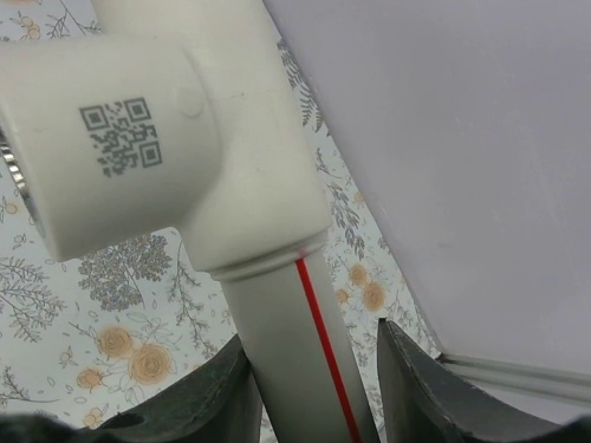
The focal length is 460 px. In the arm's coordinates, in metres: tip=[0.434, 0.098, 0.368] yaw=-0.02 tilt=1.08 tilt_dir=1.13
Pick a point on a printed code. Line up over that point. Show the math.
Printed code: at (119, 125)
Where the gripper would land: (94, 313)
Gap right in the picture ≈ -0.072 m (measured in the arm's xy plane; from this camera angle, the point appears right of the landing spot)
Gap up in the picture ≈ 0.039 m
Picture right, in the arm's axes = (cos(yaw), sin(yaw)) = (cos(-0.02), sin(-0.02)) = (1.000, -0.020)
Picture up, in the arm's axes = (-sin(yaw), cos(yaw)) = (0.020, 1.000)
Move = gap right × picture right + gap up × picture up = -0.072 × (1.000, -0.020) + 0.039 × (0.020, 1.000) = (-0.071, 0.040) m
Target = tip + move = (0.434, 0.098) + (-0.071, 0.040) = (0.363, 0.138) m
Length of the move = √((-0.071)² + 0.040²) = 0.081 m
Lined up before moving (within 0.02 m)? 0.081 ≥ 0.02, so no
